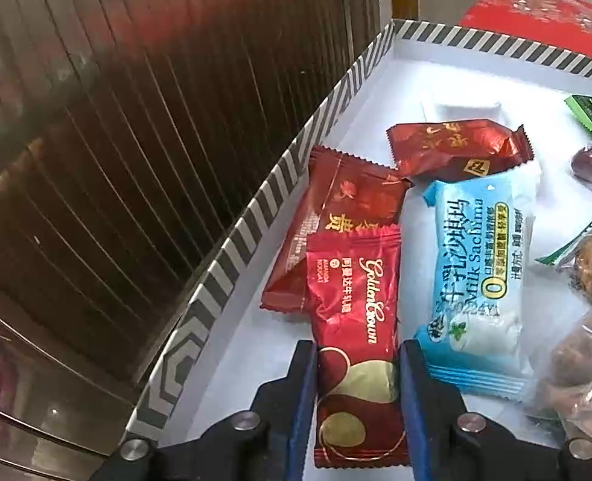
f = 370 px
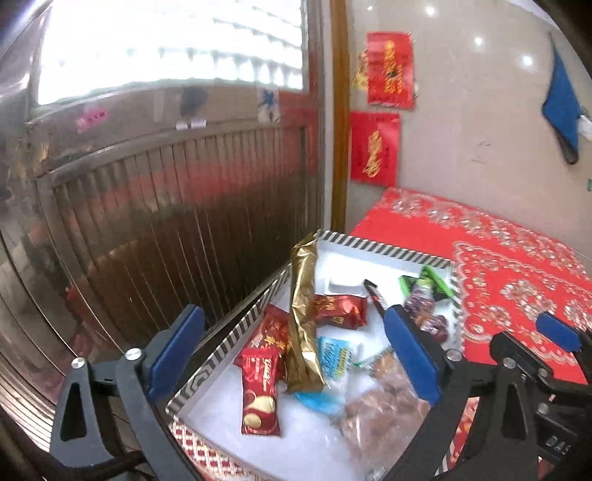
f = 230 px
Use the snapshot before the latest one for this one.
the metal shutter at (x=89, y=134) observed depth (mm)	264
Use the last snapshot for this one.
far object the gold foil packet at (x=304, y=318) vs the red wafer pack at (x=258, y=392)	gold foil packet
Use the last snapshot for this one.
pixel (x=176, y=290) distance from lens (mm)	367
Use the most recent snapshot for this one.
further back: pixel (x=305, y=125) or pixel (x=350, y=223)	pixel (x=350, y=223)
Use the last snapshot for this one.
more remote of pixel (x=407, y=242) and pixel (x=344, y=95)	pixel (x=344, y=95)
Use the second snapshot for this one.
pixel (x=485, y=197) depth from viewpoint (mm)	538
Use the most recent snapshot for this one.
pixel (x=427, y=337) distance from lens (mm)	75
